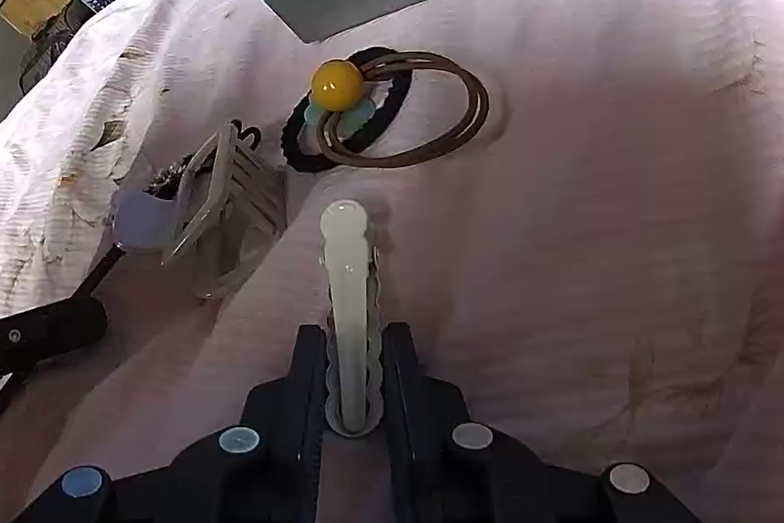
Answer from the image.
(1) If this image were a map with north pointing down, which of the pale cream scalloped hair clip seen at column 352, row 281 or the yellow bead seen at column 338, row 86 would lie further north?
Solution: the pale cream scalloped hair clip
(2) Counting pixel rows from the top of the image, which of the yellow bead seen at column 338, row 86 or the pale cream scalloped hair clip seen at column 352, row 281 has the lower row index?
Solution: the yellow bead
